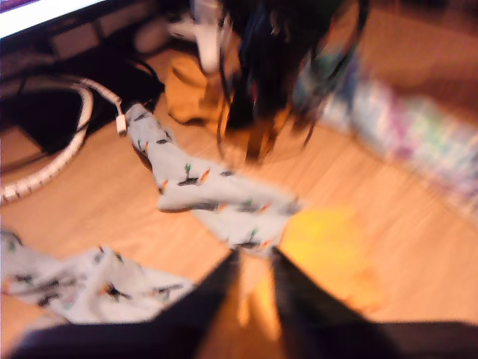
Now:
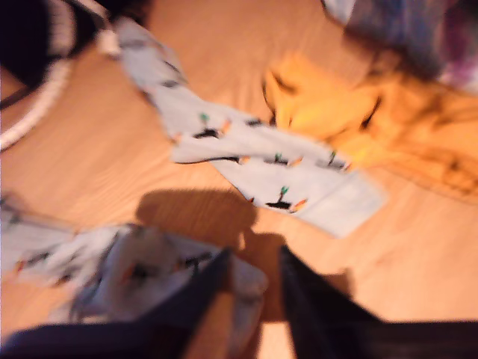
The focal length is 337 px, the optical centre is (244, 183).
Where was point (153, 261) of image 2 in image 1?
[128, 288]
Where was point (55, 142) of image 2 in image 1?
[59, 194]
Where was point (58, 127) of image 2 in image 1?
[64, 183]
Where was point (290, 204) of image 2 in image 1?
[258, 244]
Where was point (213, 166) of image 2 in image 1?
[194, 216]
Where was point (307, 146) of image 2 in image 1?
[272, 193]
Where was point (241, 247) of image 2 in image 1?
hidden
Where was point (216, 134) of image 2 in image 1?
[196, 182]
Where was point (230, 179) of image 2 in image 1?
[207, 224]
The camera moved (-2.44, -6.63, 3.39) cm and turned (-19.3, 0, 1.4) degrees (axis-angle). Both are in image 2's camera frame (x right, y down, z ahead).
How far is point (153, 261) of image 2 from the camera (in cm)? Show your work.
In image 1: (128, 288)
Lens distortion: small
Without the rotation = (128, 288) rotated by (19.3, 0, -1.4) degrees = (134, 174)
Disparity in y = 174 − 261 = -87 px
Pixels from centre = 174 − 183 = -9 px
Depth = (focal length × move down − pixels from centre × move ahead) ÷ disparity = (337 × (-6.63) − (-9) × 3.39) ÷ (-87) = (-2234.31 − (-30.51)) ÷ (-87) = -2203.8 ÷ (-87) = 25.3 cm
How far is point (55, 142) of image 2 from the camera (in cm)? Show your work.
In image 1: (59, 194)
Lens distortion: small
Without the rotation = (59, 194) rotated by (19.3, 0, -1.4) degrees = (50, 82)
Disparity in y = 82 − 142 = -60 px
Pixels from centre = 82 − 183 = -101 px
Depth = (focal length × move down − pixels from centre × move ahead) ÷ disparity = (337 × (-6.63) − (-101) × 3.39) ÷ (-60) = (-2234.31 − (-342.39)) ÷ (-60) = -1891.92 ÷ (-60) = 31.5 cm
